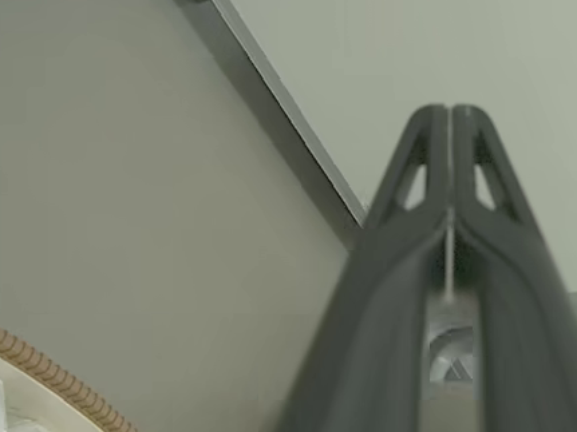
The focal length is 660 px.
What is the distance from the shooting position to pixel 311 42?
0.676m

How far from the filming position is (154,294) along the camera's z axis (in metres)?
0.670

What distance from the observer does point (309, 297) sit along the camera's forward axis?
86.1 centimetres

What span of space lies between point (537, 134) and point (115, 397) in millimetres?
468

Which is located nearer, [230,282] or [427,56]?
[427,56]

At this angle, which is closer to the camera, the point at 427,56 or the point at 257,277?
the point at 427,56

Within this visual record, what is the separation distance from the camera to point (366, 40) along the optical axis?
2.138 feet

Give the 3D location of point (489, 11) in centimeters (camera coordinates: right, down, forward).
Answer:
(18.7, -19.2, 57.8)

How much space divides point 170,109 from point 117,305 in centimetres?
20.2

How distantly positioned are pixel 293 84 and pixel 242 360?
11.79 inches

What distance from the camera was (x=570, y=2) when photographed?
1.779 feet

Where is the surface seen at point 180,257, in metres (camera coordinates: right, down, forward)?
(-0.103, 0.038, 0.702)

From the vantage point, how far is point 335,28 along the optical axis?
0.652 meters

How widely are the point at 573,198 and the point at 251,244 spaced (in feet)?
1.229

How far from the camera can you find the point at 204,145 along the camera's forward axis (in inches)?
29.31

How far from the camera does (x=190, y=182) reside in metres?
0.723

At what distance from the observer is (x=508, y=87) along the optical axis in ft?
2.083

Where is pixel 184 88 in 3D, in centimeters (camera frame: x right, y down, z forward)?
(-11.0, -13.8, 72.7)

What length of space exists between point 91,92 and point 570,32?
0.450 m

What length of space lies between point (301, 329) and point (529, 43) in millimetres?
444
